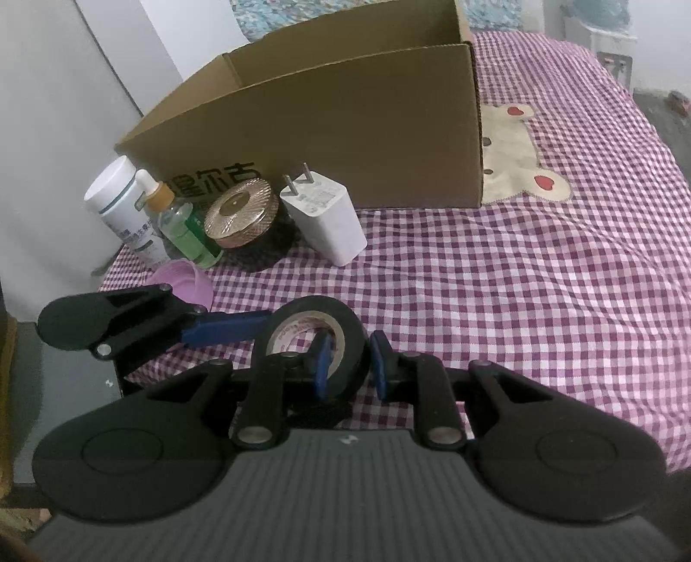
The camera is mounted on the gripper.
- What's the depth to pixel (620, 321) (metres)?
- Close to 0.140 m.
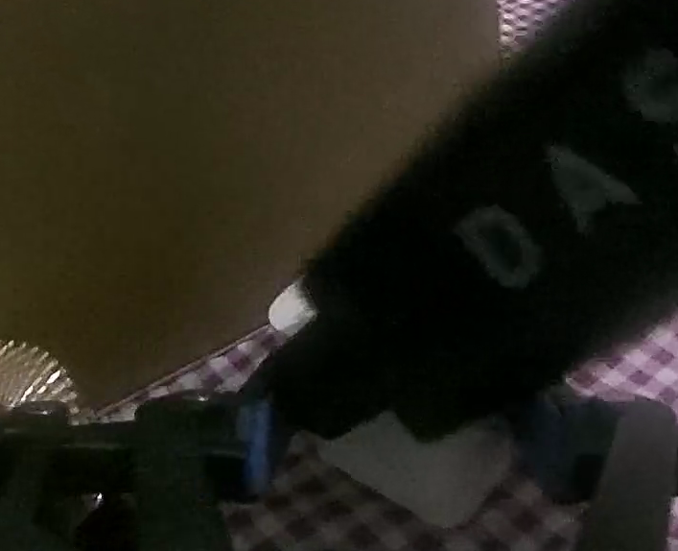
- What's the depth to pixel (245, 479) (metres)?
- Close to 0.104 m.
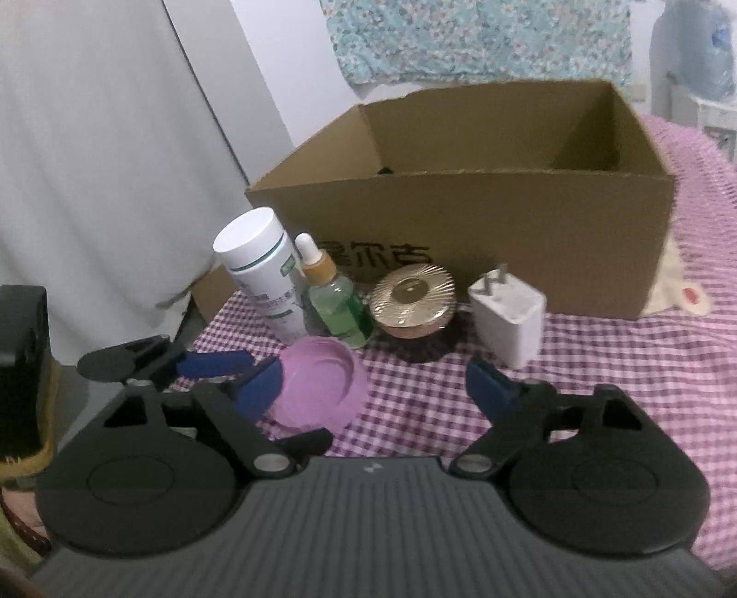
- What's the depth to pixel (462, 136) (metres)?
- Close to 0.392 m.
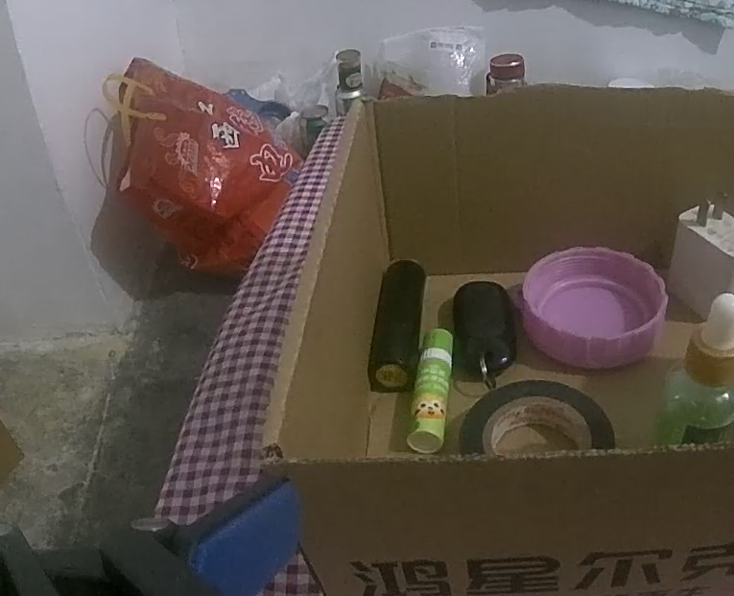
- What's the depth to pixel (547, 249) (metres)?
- Close to 0.489 m.
